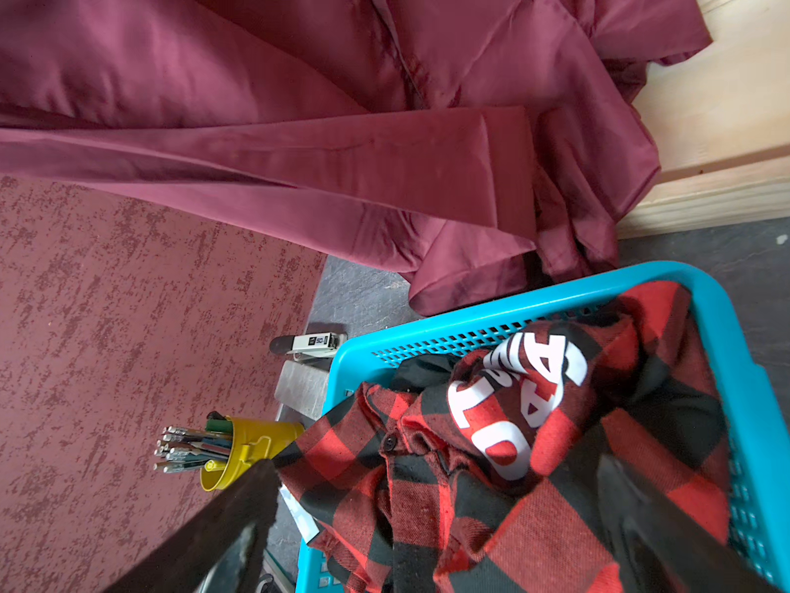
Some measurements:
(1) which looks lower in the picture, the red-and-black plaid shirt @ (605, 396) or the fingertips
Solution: the fingertips
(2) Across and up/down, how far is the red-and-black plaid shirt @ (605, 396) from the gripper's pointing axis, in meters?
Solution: right: 0.09 m and down: 0.04 m
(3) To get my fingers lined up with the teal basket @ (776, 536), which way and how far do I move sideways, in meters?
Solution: right: 0.14 m
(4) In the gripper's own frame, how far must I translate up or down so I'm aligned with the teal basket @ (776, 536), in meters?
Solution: down: 0.06 m
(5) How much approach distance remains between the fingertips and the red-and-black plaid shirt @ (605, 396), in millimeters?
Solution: approximately 80 mm
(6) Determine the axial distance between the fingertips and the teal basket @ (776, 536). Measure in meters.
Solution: approximately 0.02 m
